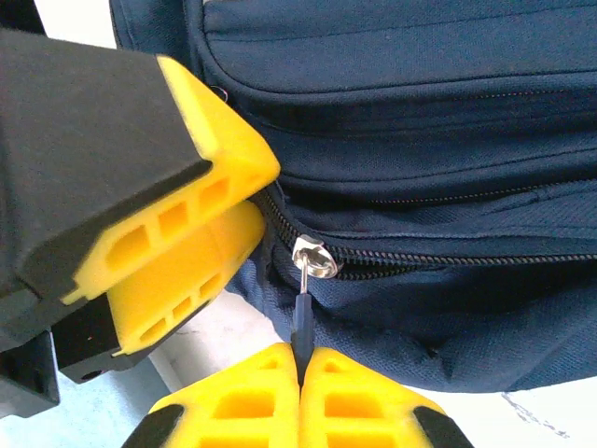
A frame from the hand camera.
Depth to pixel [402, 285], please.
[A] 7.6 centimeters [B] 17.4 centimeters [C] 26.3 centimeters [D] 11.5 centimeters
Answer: D
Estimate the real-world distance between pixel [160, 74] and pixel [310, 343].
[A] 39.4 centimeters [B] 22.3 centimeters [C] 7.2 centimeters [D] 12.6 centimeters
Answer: C
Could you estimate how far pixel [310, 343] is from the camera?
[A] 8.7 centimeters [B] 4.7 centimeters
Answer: A
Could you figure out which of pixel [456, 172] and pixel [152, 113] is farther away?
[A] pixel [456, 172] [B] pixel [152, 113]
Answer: A
